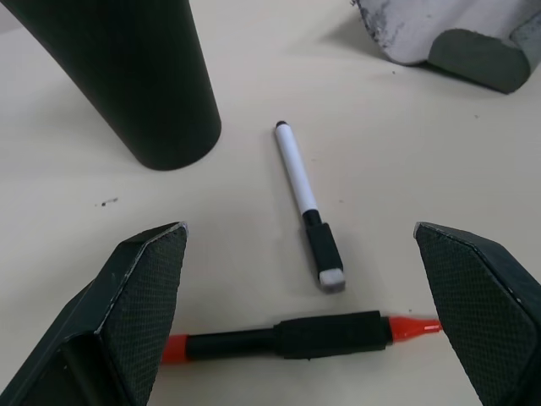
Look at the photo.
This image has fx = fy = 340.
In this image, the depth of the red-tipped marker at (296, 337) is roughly 13.0 centimetres.
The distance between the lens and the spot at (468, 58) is 20.6 centimetres.
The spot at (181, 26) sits 15.7 centimetres from the camera.
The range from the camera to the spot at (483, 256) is 7.2 centimetres.
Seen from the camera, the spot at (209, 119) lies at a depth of 20.1 centimetres.
